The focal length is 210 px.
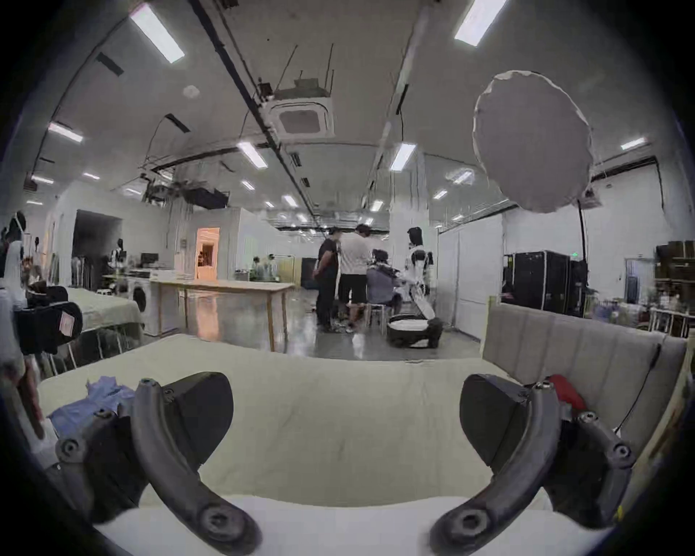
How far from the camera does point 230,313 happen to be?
3.93 meters

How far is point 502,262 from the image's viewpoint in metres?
2.14

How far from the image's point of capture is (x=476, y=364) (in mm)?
928

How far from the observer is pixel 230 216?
251.84 inches

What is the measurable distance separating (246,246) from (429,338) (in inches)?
275.69

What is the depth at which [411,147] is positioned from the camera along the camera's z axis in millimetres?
3381

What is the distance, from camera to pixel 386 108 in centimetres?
377.7

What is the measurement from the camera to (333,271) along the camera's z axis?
3.06 meters

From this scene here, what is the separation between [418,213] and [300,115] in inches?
175.13

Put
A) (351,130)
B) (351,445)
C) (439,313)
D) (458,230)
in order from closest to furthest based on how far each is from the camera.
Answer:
(351,445) → (458,230) → (439,313) → (351,130)

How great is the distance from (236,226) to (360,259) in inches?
219.48

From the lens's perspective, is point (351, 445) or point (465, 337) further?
point (465, 337)

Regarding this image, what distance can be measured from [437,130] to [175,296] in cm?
689.4

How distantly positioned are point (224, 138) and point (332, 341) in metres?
5.88

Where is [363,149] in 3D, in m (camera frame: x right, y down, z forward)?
(0.505, -4.165, 5.815)

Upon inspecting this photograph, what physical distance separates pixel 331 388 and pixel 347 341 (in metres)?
2.04

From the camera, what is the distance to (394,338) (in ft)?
8.21

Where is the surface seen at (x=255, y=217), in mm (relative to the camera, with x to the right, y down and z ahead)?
(-3663, -2428, 7386)

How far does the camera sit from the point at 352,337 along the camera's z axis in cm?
293.4

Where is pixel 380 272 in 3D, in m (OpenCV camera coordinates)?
(0.488, -0.084, 3.016)

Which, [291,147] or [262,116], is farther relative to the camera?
[291,147]

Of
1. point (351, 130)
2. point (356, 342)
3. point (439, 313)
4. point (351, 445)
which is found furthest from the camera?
point (351, 130)
